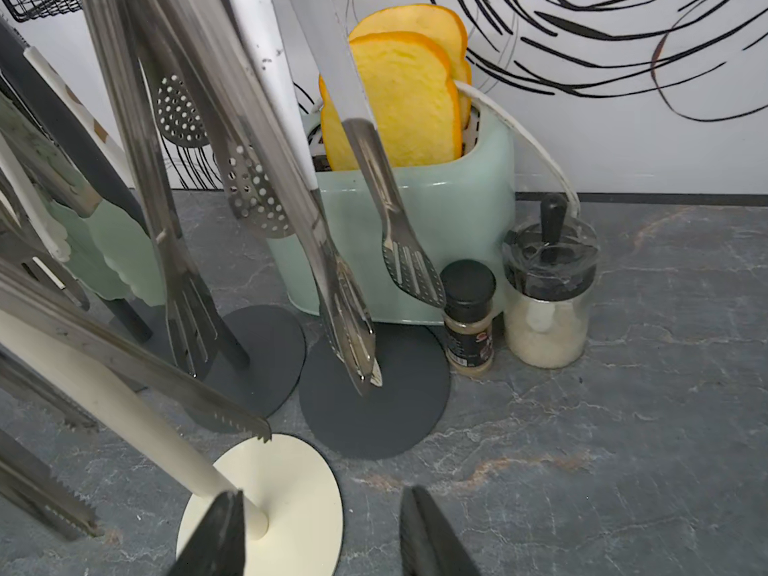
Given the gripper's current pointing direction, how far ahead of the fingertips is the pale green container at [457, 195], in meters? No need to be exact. 0.25 meters from the fingertips.
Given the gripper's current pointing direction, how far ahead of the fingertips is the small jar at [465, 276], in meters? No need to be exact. 0.23 meters from the fingertips.
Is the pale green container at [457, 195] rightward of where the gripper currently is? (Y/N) Y
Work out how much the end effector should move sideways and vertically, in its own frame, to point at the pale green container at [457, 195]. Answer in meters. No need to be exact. Go 0.10 meters to the right and 0.02 meters down.
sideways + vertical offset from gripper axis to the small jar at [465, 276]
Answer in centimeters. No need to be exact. The sideways and vertical offset from the gripper's axis to the small jar at [465, 276] is 10 centimeters to the right and 7 centimeters down.
